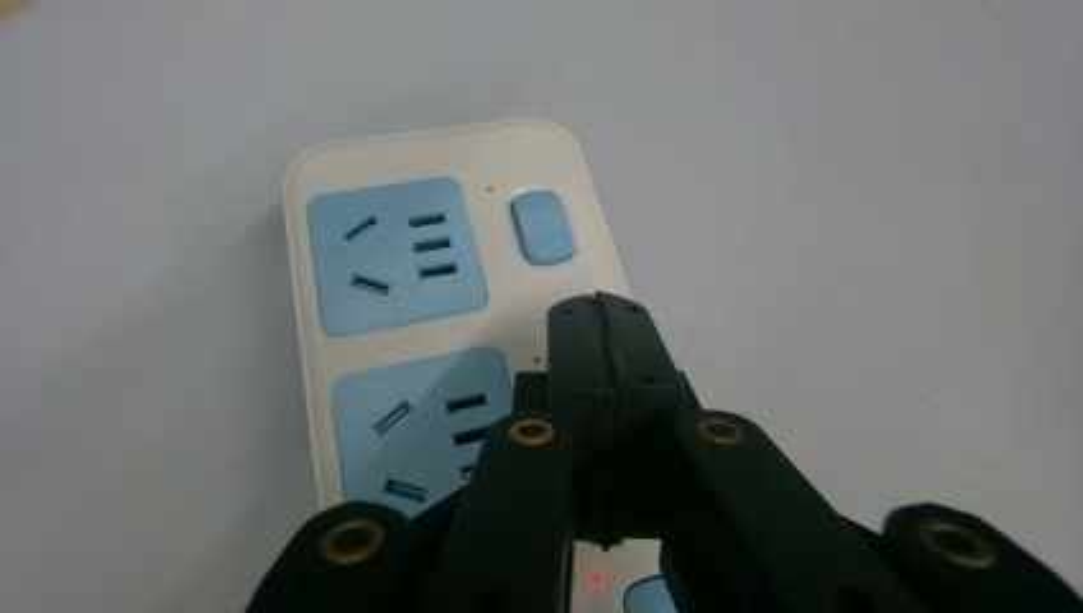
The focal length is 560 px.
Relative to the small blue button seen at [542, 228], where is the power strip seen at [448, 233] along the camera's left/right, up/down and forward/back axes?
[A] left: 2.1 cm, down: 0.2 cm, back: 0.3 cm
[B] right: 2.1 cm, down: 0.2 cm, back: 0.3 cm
[A] left: 2.1 cm, down: 0.2 cm, back: 0.3 cm

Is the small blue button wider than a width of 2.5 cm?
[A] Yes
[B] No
[B] No

